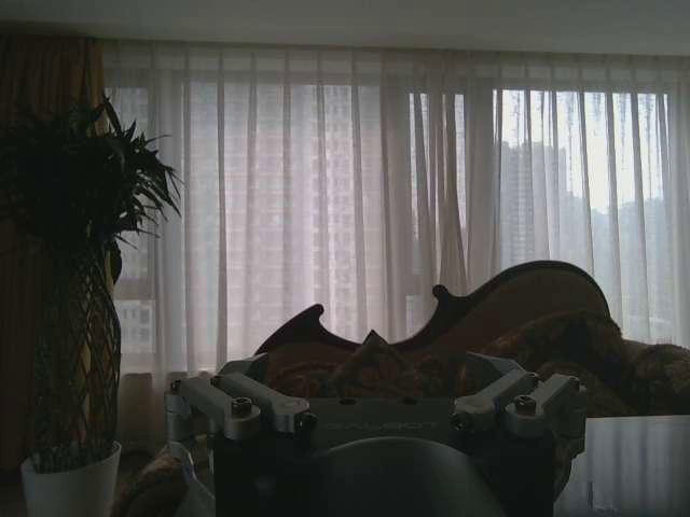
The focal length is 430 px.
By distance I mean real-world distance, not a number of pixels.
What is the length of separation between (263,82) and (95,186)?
1.248 meters

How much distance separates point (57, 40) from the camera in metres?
2.237

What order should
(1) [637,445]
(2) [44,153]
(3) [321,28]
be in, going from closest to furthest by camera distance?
(1) [637,445], (2) [44,153], (3) [321,28]

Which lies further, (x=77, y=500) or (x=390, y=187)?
(x=390, y=187)

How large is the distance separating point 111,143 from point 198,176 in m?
0.949

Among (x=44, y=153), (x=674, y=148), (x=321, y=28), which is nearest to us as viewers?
(x=44, y=153)

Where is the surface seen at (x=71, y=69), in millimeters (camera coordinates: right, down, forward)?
(-1460, -1025, 2238)

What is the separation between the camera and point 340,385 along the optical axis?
149.8 cm

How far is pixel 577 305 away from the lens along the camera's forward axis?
6.051 feet

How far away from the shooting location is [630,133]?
261.8 cm

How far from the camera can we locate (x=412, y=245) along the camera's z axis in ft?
8.203

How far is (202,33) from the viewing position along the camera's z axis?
223.8 cm

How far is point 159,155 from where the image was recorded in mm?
2407

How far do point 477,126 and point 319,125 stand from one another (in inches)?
37.72

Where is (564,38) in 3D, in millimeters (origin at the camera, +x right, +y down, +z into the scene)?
(1185, -1213, 2275)

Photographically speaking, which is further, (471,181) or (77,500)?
(471,181)

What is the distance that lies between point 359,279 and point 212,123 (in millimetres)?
1235

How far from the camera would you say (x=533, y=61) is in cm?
260.6

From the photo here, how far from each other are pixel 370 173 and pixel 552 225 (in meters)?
1.165

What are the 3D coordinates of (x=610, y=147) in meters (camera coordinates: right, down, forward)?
(1.647, -0.714, 2.609)

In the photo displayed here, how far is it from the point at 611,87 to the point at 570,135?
1.330 ft

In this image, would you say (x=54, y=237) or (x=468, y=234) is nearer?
(x=54, y=237)

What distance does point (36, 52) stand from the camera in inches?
86.97
